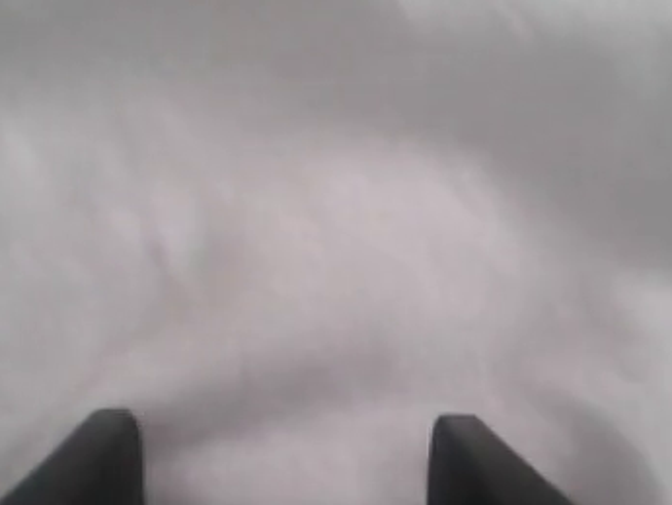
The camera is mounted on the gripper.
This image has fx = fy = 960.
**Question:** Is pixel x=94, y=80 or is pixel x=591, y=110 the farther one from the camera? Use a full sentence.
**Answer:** Between pixel x=94, y=80 and pixel x=591, y=110, the more distant from the lens is pixel x=591, y=110.

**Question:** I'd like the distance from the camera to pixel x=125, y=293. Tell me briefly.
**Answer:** The camera sees pixel x=125, y=293 at a depth of 5.2 in.

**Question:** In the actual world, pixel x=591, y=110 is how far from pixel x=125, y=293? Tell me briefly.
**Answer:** Pixel x=591, y=110 and pixel x=125, y=293 are 3.2 in apart.

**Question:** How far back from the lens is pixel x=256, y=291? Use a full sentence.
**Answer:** In this image, the depth of pixel x=256, y=291 is roughly 5.4 in.

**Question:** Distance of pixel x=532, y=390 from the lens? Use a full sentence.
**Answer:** The estimated depth of pixel x=532, y=390 from the camera is 6.0 in.

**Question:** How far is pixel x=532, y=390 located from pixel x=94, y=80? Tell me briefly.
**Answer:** Going straight from pixel x=532, y=390 to pixel x=94, y=80 covers 3.2 in.

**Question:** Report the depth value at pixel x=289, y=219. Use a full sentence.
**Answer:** Relative to the camera, pixel x=289, y=219 sits at a depth of 5.6 in.

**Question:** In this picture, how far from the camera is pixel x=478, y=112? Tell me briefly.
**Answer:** The image puts pixel x=478, y=112 at a depth of 6.0 in.

